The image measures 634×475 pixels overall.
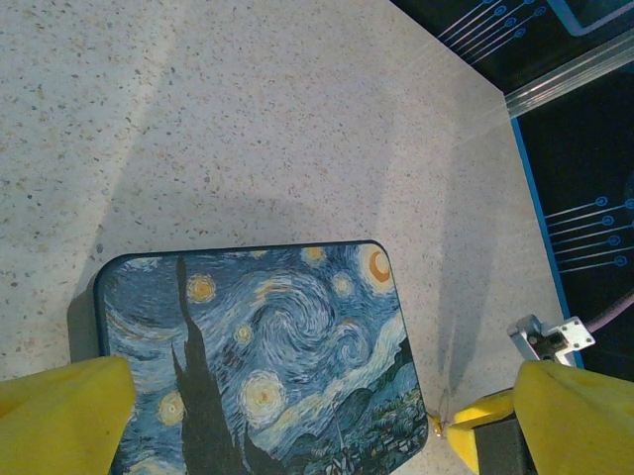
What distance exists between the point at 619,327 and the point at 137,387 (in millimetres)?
777

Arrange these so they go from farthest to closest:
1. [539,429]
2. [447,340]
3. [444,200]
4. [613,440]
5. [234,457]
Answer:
[444,200], [447,340], [234,457], [539,429], [613,440]

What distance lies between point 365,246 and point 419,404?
10.2cm

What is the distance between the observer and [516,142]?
0.747 metres

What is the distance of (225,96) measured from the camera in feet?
0.984

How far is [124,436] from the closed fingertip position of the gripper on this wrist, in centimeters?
8.4

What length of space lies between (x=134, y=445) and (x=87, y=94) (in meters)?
0.201

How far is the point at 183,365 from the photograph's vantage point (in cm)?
15.0

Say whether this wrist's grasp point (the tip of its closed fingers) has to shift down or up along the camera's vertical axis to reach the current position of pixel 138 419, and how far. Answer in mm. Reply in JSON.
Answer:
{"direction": "down", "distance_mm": 30}

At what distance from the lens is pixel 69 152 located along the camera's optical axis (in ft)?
0.704

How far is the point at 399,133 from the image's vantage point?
1.512ft

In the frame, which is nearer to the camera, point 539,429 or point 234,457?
point 539,429

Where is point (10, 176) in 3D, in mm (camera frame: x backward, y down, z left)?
(-193, -31, 155)

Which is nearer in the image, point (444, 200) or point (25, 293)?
point (25, 293)

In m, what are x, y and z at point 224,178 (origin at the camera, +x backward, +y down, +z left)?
(-0.279, -0.042, 0.067)

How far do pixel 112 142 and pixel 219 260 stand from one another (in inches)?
4.77

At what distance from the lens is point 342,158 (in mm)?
375

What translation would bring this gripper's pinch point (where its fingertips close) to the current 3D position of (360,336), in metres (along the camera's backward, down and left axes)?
(-0.124, 0.022, -0.023)

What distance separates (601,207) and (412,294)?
1.740 feet

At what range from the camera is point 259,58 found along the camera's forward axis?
0.337 m

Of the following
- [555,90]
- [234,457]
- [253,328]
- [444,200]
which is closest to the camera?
[234,457]

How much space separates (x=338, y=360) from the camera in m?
0.202

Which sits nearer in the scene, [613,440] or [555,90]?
[613,440]

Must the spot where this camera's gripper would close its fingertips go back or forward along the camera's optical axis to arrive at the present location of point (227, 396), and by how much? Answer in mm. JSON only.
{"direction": "forward", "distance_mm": 65}

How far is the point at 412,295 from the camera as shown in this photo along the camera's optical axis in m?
0.387

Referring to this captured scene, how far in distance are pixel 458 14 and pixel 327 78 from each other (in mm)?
358

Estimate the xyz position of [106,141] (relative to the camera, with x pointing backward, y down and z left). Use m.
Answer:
(-0.230, -0.058, 0.126)
